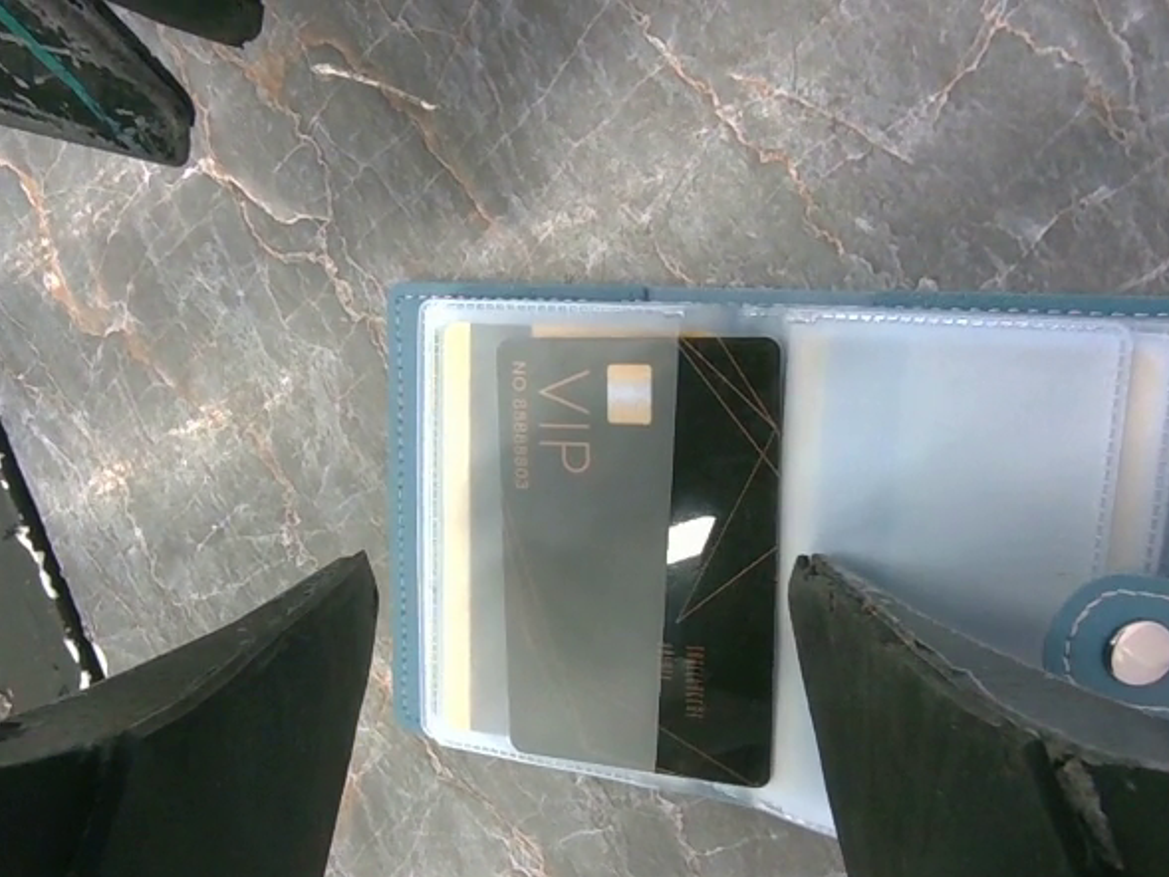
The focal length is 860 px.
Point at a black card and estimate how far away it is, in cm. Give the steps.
Pixel: (640, 419)
Opposite edges: (639, 338), (639, 768)
Size in pixels = 768 - 338 = 430 px
Real size ≈ 8.5 cm
Depth = focal length · real size / size in pixels = 860 · 8.5 / 430 = 17.0 cm
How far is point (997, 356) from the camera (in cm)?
13.4
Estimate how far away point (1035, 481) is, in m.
0.135
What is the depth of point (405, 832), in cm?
21.7
